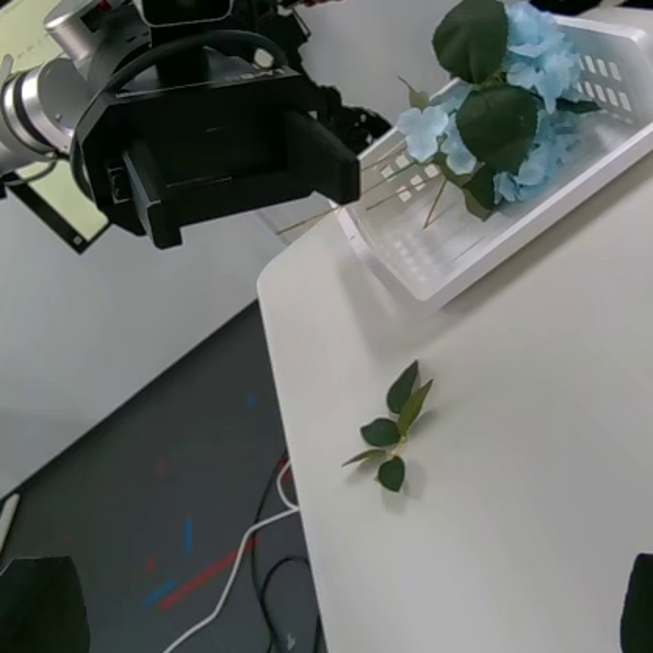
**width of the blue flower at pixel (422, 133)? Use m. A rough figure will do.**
~0.05 meters

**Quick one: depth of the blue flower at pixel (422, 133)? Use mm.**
~725 millimeters

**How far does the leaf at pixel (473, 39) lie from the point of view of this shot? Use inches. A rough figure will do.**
~27 inches

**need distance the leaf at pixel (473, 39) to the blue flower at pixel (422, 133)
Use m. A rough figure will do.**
~0.12 meters

